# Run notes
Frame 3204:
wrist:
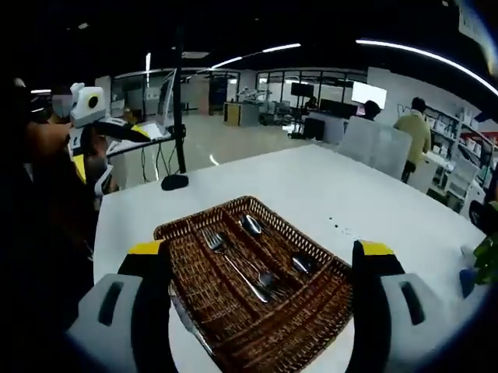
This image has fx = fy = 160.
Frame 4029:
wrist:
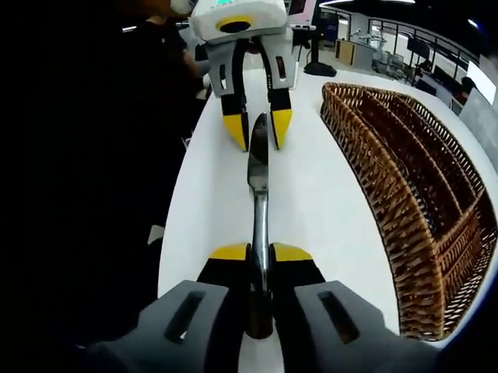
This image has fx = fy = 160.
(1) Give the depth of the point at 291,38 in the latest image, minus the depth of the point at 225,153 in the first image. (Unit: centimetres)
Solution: -305 cm
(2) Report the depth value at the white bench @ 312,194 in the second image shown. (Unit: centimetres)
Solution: 15 cm
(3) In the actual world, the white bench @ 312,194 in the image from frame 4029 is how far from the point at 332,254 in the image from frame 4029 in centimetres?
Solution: 6 cm
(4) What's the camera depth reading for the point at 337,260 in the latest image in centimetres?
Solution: 11 cm
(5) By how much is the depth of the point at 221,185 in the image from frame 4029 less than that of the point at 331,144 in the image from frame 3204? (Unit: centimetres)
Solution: 372 cm
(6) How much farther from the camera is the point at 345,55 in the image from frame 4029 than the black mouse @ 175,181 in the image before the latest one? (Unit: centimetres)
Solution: 292 cm
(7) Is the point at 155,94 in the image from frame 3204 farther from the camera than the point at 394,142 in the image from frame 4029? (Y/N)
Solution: Y
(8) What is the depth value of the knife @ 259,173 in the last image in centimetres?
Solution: 14 cm
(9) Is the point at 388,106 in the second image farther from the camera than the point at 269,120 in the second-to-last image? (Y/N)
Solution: N
